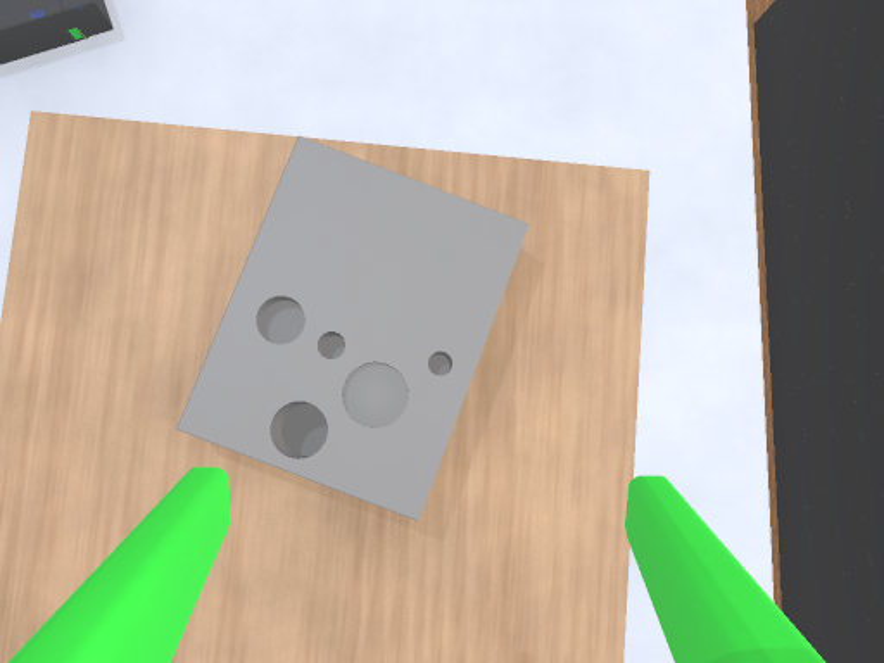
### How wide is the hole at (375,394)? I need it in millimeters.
30

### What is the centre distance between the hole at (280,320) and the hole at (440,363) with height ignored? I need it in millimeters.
75

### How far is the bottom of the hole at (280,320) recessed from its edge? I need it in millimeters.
14

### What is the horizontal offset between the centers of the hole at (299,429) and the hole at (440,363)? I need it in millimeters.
70

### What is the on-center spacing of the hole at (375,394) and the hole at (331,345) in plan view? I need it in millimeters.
30

